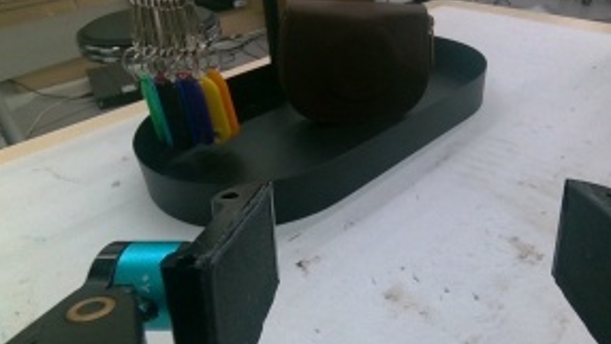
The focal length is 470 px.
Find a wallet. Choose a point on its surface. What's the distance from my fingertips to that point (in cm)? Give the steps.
Where the fingertips would meet: pixel (415, 237), depth ≈ 11.4 cm
Wallet: pixel (355, 45), depth ≈ 31.3 cm
Forward = object depth − fingertip depth = 31.3 − 11.4 = 19.9 cm
Right of the fingertips ≈ -2.3 cm
Down from the fingertips ≈ -11.6 cm
Straight-line distance = √(forward² + right² + down²) = √(19.9² + (-2.3)² + (-11.6)²) = 23.1 cm
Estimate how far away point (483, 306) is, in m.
0.21
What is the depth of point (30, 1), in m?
1.44
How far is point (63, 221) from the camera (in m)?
0.28
